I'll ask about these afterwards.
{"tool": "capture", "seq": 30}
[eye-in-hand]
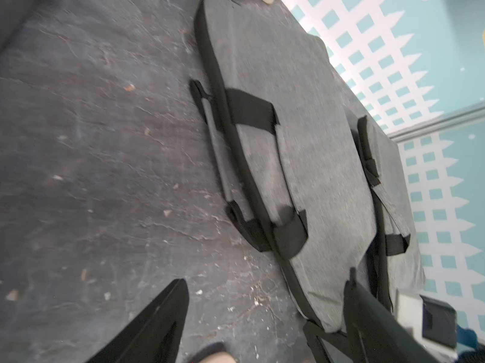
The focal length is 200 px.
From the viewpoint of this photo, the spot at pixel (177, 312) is 97 mm away.
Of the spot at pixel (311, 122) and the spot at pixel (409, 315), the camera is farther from the spot at pixel (311, 122).
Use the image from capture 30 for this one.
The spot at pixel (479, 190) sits 482 mm from the camera.
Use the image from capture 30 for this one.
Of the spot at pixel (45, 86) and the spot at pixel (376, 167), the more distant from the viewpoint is the spot at pixel (376, 167).
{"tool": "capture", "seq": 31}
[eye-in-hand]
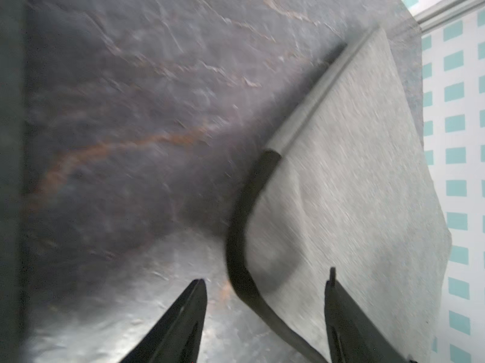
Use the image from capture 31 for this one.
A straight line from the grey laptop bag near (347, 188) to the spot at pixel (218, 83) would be 124 mm long.
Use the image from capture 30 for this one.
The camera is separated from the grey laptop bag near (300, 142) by 278 mm.
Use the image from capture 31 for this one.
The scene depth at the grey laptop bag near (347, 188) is 156 mm.
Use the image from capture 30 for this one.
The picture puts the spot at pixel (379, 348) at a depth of 65 mm.
